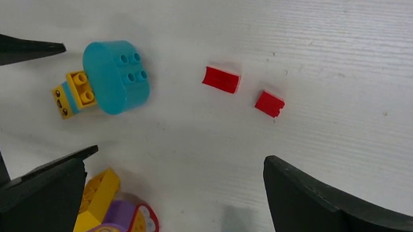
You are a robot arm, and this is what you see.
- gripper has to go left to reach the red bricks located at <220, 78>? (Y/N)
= N.
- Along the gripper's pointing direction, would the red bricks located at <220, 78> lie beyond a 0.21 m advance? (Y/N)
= N.
